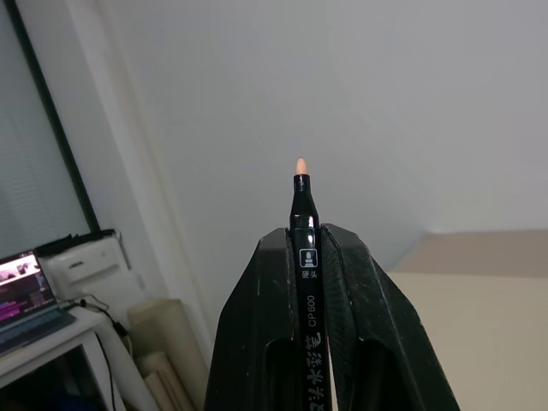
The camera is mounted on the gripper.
Query: What distance separates the spot at pixel 79,341 from the camera?
Result: Roughly 87.7 centimeters.
Query: Is the spot at pixel 21,259 less than 70 centimeters from the camera? (Y/N)
Result: N.
Query: Depth reading at the spot at pixel 281,40?
Result: Roughly 80.4 centimeters.
Query: How much further from the camera does the spot at pixel 120,247 appear to be than the spot at pixel 276,107?
Result: Roughly 48.9 centimeters.
Query: I'd like the distance from the camera to the spot at pixel 291,271.
Result: Roughly 7.5 centimeters.
Query: The spot at pixel 297,269 — depth?
Result: Roughly 8.7 centimeters.
Query: What's the length of the vector from the spot at pixel 276,107 to the spot at pixel 291,271?
Result: Roughly 83.6 centimeters.
Query: Estimate the distance that separates the spot at pixel 297,269 and the spot at pixel 120,247.
Result: Roughly 141.9 centimeters.
